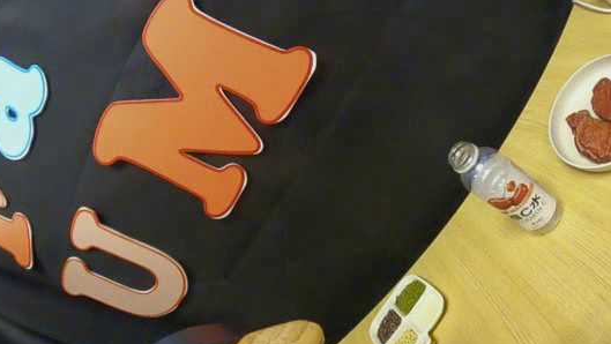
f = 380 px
Q1. Could you work out the distance between the point at (57, 151) and the point at (531, 209) in inches? Round it. Format: JSON
A1. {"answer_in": 32}

Q2. Tell me how far it is between the point at (191, 209) and the point at (126, 47). [inches] Round it. Format: JSON
A2. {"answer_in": 14}

Q3. camera to the point at (419, 225) distance pls
[inches] Round it. Format: JSON
A3. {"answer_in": 27}

Q4. For this image, determine the depth of the point at (415, 263). [inches] Round it. Format: JSON
A4. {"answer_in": 28}

Q5. For this image, determine the depth of the point at (173, 131). [inches] Round it. Format: JSON
A5. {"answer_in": 24}

Q6. How far away does the point at (191, 209) sit from the point where this was shot in inches? Round it. Format: JSON
A6. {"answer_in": 26}

